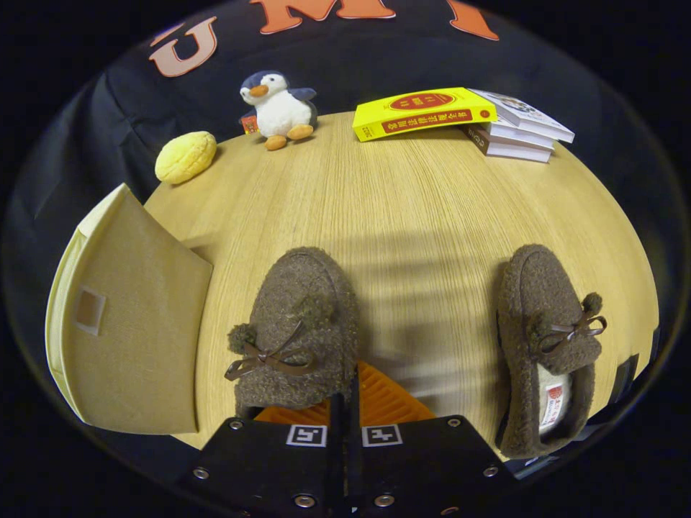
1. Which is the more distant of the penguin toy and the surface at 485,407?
penguin toy
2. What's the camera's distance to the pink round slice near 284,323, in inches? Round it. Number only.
not in view
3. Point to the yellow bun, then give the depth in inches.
186,156, 16 in
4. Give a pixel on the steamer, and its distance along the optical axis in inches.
can't see any steamer
